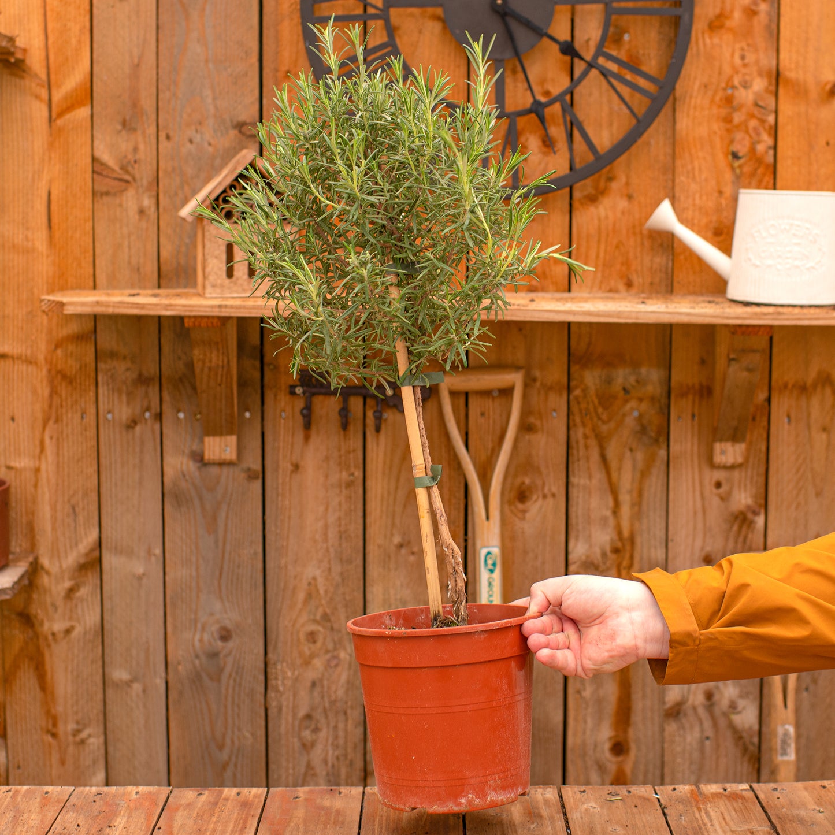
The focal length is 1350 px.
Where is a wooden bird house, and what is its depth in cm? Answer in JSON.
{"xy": [212, 240], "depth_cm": 182.5}
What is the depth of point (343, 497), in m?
2.044
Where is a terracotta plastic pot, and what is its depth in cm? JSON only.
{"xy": [446, 707], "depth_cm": 133.2}
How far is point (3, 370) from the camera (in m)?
2.019
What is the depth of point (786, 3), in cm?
194.9
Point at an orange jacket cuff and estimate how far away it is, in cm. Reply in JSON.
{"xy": [676, 628], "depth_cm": 134.2}
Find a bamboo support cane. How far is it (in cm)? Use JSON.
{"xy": [421, 490], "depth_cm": 137.6}
